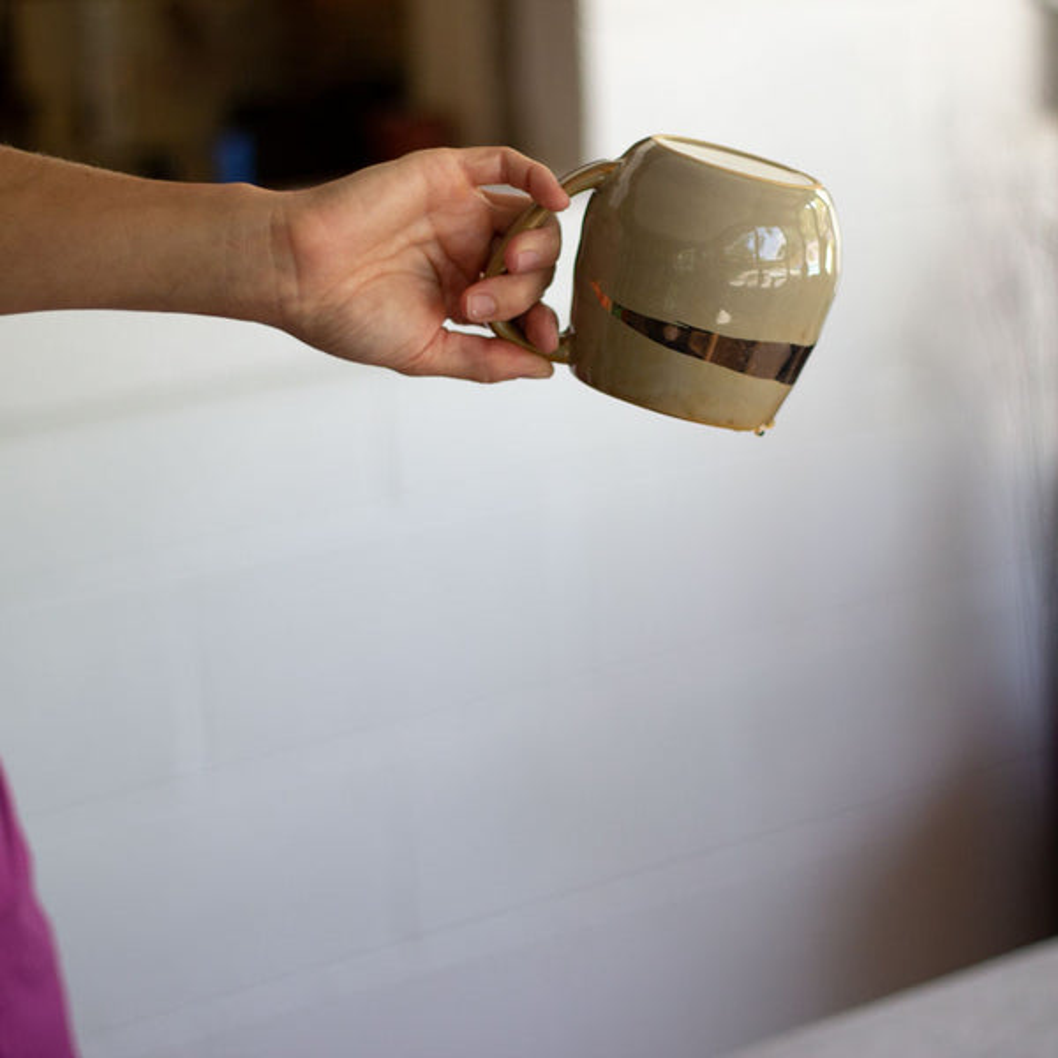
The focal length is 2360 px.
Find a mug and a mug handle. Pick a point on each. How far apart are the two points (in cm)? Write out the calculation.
Mug: at (693, 281), depth ≈ 81.3 cm
Mug handle: at (538, 221), depth ≈ 87.9 cm
Difference in the image plane ≈ 6.1 cm
Depth difference = 87.9 - 81.3 = 6.6 cm
Distance = √(difference in the image plane² + depth difference²) = √(6.1² + 6.6²) = 9.0 cm
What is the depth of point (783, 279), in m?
0.815
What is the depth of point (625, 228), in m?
0.826
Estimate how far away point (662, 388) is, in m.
0.839
